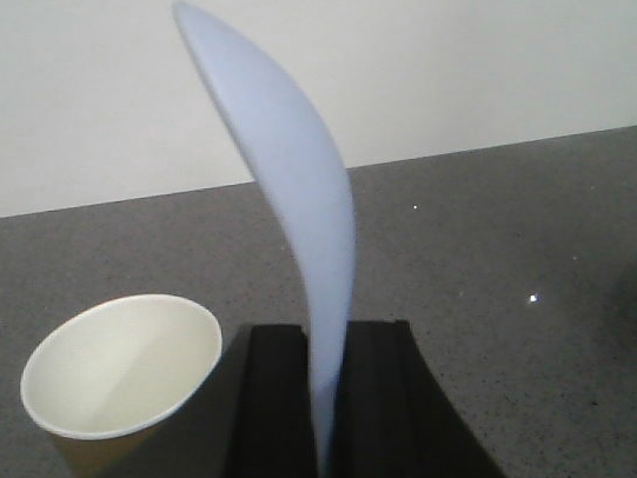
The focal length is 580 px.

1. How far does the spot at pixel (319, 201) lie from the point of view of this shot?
In this image, the depth of the spot at pixel (319, 201) is roughly 3.7 in.
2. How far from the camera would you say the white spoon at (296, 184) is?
The camera is separated from the white spoon at (296, 184) by 3.6 in.
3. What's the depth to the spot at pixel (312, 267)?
Along the camera's viewing axis, the spot at pixel (312, 267) is 3.7 in out.
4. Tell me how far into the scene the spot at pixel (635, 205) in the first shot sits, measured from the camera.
The range from the camera to the spot at pixel (635, 205) in the first shot is 23.9 in.
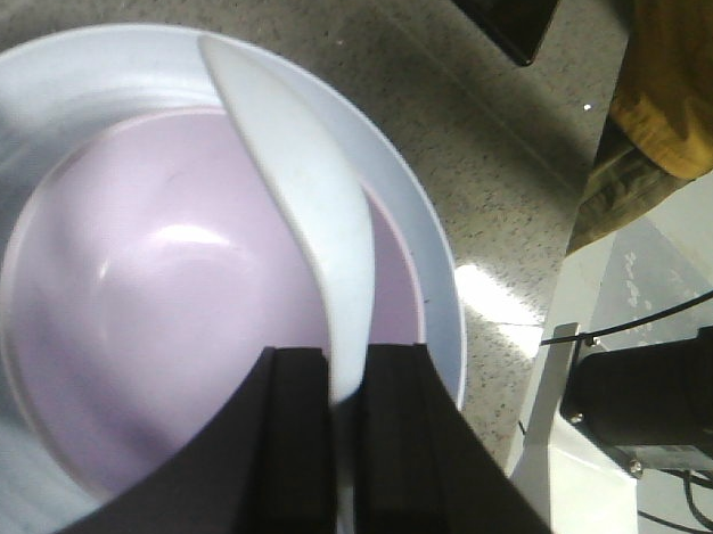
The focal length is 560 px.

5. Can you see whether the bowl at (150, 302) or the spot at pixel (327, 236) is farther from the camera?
From the camera's viewpoint, the farther of the bowl at (150, 302) and the spot at pixel (327, 236) is the bowl at (150, 302).
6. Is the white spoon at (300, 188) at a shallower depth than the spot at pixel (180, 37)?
Yes
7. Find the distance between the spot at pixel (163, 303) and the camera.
Relative to the camera, the spot at pixel (163, 303) sits at a depth of 8.3 in.
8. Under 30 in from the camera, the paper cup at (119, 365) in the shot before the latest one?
Yes
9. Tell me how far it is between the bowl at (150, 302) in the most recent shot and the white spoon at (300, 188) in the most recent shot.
The distance from the bowl at (150, 302) in the most recent shot to the white spoon at (300, 188) in the most recent shot is 5.5 in.
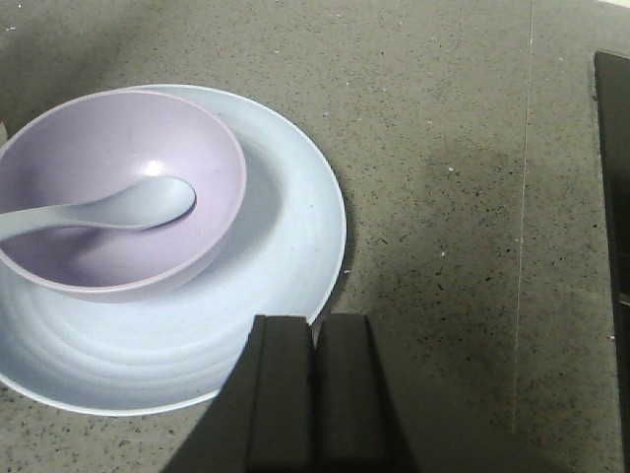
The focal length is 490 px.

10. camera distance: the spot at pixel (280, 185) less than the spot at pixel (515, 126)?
Yes
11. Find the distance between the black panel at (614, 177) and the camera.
The photo places the black panel at (614, 177) at a depth of 14.4 in.
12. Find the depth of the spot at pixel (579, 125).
Along the camera's viewing axis, the spot at pixel (579, 125) is 15.9 in out.
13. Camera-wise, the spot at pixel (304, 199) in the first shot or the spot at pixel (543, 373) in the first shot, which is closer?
From the camera's viewpoint, the closer of the spot at pixel (304, 199) in the first shot and the spot at pixel (543, 373) in the first shot is the spot at pixel (304, 199) in the first shot.
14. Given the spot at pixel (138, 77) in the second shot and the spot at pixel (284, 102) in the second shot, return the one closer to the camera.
Between the spot at pixel (284, 102) in the second shot and the spot at pixel (138, 77) in the second shot, the nearer to the camera turns out to be the spot at pixel (284, 102) in the second shot.
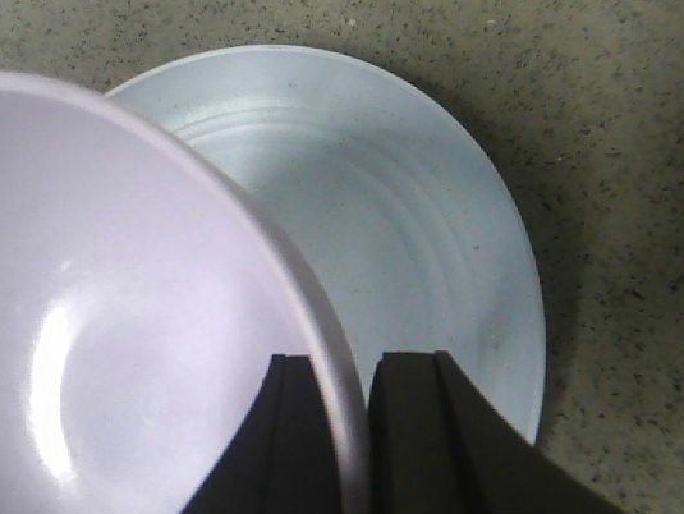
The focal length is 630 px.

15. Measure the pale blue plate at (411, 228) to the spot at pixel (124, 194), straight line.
Going straight from the pale blue plate at (411, 228) to the spot at pixel (124, 194) covers 4.4 in.
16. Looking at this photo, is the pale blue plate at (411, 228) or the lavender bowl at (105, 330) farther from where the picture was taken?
As for the pale blue plate at (411, 228) and the lavender bowl at (105, 330), the farther away is the pale blue plate.
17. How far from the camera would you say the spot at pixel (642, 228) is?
Relative to the camera, the spot at pixel (642, 228) sits at a depth of 8.3 in.
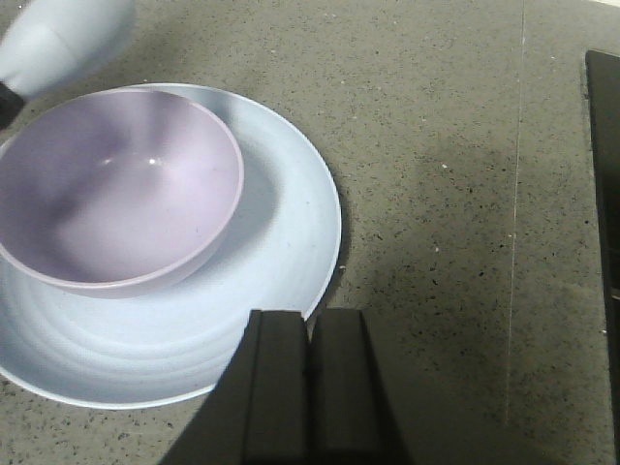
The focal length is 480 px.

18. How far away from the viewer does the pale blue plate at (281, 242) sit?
The depth of the pale blue plate at (281, 242) is 11.8 in.
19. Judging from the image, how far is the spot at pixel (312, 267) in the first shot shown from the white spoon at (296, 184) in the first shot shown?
The distance from the spot at pixel (312, 267) in the first shot shown to the white spoon at (296, 184) in the first shot shown is 0.5 in.
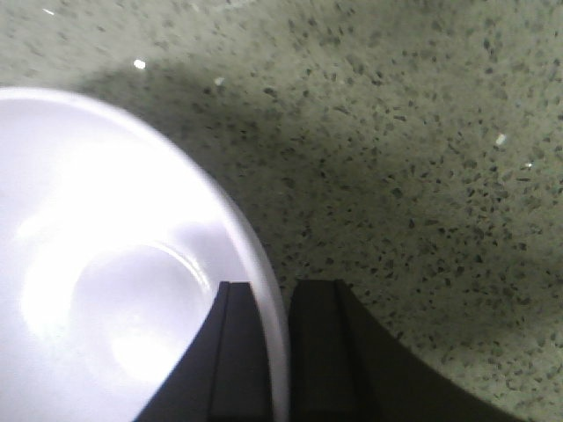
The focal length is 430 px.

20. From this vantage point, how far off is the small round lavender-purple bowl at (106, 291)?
The distance from the camera to the small round lavender-purple bowl at (106, 291) is 6.1 in.
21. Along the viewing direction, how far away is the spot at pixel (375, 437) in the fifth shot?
Relative to the camera, the spot at pixel (375, 437) in the fifth shot sits at a depth of 2.9 in.
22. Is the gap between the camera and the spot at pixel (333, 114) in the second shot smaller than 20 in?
Yes
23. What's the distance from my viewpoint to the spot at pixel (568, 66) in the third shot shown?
The spot at pixel (568, 66) in the third shot shown lies at roughly 17.7 in from the camera.
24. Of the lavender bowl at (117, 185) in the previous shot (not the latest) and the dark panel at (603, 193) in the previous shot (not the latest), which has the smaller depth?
Between the lavender bowl at (117, 185) in the previous shot (not the latest) and the dark panel at (603, 193) in the previous shot (not the latest), the one more in the foreground is the lavender bowl.
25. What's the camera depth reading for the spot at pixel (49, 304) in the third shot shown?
The camera sees the spot at pixel (49, 304) in the third shot shown at a depth of 10.6 in.
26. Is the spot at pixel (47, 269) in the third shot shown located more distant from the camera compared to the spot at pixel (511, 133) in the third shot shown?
No
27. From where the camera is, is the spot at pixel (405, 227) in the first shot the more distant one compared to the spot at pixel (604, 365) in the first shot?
Yes
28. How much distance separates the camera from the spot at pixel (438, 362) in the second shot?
The range from the camera to the spot at pixel (438, 362) in the second shot is 9.9 in.
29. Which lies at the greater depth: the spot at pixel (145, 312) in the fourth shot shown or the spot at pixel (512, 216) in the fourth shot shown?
Of the spot at pixel (145, 312) in the fourth shot shown and the spot at pixel (512, 216) in the fourth shot shown, the one sitting further away is the spot at pixel (512, 216) in the fourth shot shown.
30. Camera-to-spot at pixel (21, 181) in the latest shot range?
The spot at pixel (21, 181) in the latest shot is at a depth of 5.4 in.
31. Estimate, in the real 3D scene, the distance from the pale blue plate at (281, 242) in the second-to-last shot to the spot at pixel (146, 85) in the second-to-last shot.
distance from the pale blue plate at (281, 242) in the second-to-last shot to the spot at pixel (146, 85) in the second-to-last shot is roughly 6.0 in
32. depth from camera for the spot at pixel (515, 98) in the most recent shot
Measured from the camera, the spot at pixel (515, 98) in the most recent shot is 5.5 in away.
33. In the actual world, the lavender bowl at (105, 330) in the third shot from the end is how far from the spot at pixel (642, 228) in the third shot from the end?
Straight-line distance, the lavender bowl at (105, 330) in the third shot from the end to the spot at pixel (642, 228) in the third shot from the end: 6.7 in.
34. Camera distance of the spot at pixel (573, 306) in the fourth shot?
Relative to the camera, the spot at pixel (573, 306) in the fourth shot sits at a depth of 8.3 in.
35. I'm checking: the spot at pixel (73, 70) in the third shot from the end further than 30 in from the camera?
No
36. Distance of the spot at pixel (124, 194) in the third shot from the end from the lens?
Looking through the camera, the spot at pixel (124, 194) in the third shot from the end is about 5.4 in away.
